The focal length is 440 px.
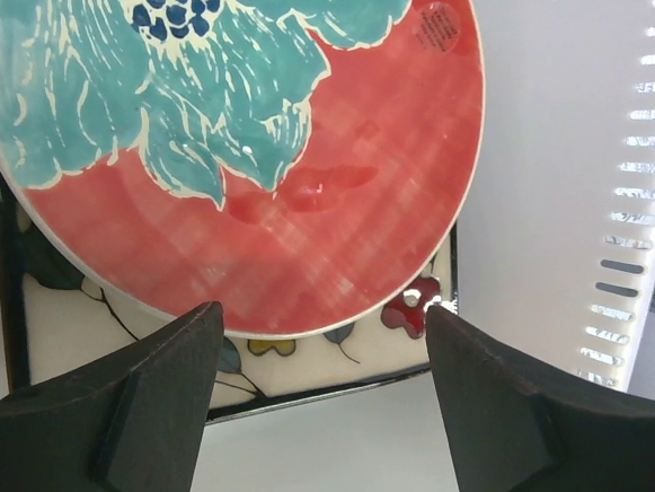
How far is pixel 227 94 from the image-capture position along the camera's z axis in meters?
0.18

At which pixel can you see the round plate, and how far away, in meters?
[313, 211], 0.203 meters

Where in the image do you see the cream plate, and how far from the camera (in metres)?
(313, 369), 0.220 metres

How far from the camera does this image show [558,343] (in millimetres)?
232

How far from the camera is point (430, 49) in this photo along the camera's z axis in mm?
219

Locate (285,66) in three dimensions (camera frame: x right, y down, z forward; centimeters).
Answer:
(-1.8, -7.9, 19.6)

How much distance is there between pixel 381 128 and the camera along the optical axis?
21.7 centimetres

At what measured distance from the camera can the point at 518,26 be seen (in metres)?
0.23

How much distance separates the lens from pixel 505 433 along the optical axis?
0.274 feet

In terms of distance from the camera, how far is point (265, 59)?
0.628ft

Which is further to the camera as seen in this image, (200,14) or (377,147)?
(377,147)

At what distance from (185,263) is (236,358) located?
0.167 feet

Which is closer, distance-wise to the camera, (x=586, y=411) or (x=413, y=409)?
(x=586, y=411)

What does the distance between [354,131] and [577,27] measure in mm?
116

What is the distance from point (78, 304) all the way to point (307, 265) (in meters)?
0.09

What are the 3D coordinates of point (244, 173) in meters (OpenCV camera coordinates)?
(-0.035, -0.031, 0.188)

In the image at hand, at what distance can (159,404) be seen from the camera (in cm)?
9.4

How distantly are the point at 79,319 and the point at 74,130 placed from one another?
0.241 ft

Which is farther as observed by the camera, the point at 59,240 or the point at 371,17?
the point at 371,17
